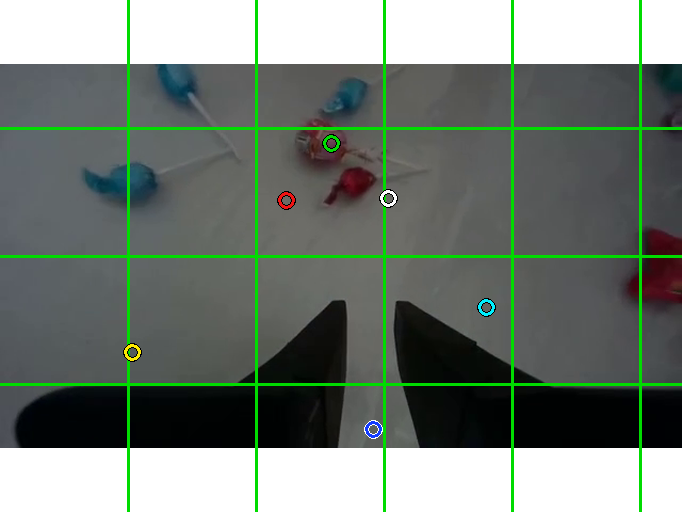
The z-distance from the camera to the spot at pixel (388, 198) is 244 mm.
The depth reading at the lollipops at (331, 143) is 224 mm.
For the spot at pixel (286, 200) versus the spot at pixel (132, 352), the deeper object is the spot at pixel (286, 200).
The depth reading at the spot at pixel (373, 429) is 201 mm.
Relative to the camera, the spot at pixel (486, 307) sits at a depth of 237 mm.
